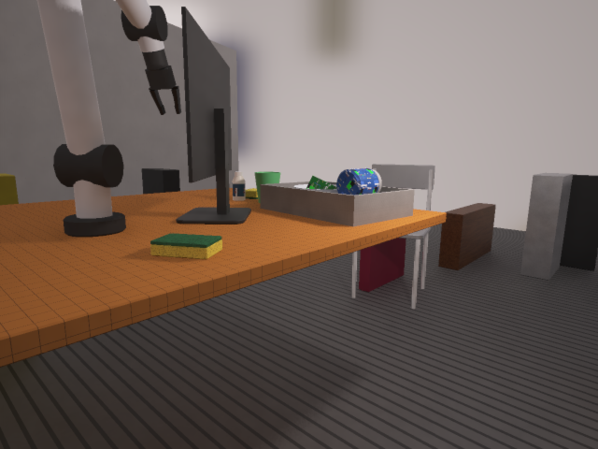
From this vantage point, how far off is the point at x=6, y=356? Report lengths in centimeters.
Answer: It's about 36.7 centimeters away.
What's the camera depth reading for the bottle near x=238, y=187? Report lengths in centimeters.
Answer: Looks like 136.3 centimeters.
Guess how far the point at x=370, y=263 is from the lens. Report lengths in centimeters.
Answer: The camera is 253.9 centimeters from the point at x=370, y=263.
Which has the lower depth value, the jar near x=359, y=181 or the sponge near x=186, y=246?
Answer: The sponge, it seems.
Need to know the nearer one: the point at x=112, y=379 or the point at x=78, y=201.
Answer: The closer one is the point at x=78, y=201.
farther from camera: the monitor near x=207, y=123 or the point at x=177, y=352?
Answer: The point at x=177, y=352 is farther.
